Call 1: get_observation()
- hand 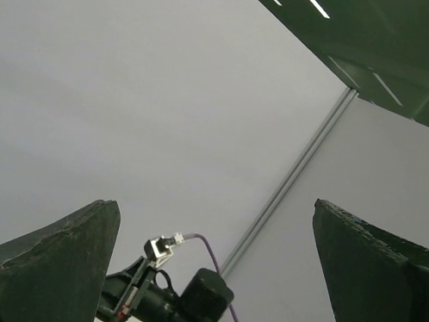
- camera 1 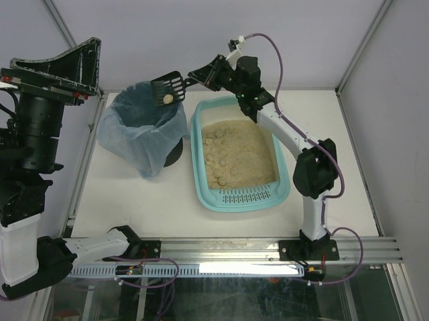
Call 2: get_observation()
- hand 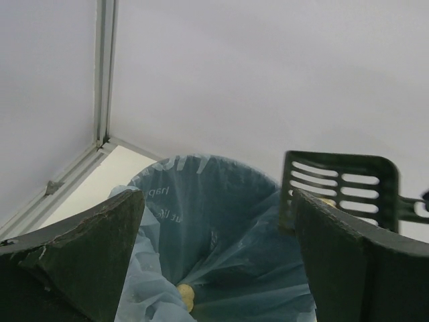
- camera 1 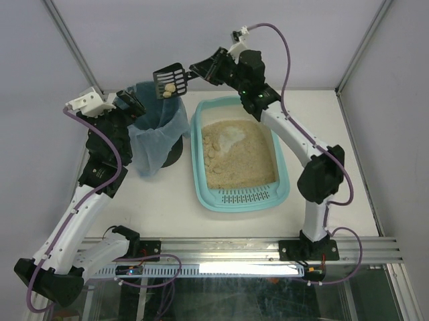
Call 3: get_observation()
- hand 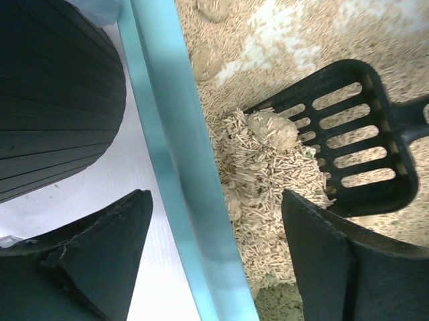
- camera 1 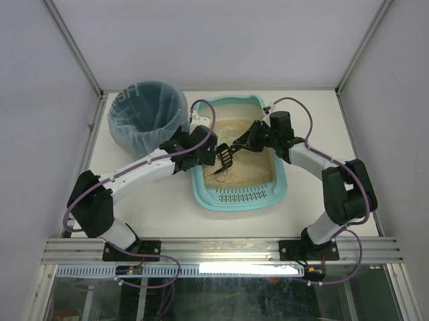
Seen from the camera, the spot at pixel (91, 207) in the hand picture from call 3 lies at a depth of 27.2 centimeters.
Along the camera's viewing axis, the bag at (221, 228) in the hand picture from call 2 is 42.7 centimeters out.
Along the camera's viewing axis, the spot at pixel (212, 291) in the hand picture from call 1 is 49.5 centimeters out.
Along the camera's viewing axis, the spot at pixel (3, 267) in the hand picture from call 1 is 7.4 centimeters out.
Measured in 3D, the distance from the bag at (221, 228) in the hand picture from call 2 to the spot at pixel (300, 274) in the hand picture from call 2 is 15.2 centimeters.
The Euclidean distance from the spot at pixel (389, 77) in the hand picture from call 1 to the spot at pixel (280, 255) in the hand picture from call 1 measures 279.3 centimeters.
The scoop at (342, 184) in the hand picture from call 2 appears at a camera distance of 28.2 centimeters.
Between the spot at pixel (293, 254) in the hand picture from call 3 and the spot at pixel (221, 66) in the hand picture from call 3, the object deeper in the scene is the spot at pixel (221, 66) in the hand picture from call 3.
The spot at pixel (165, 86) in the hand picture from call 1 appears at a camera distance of 76.8 centimeters.
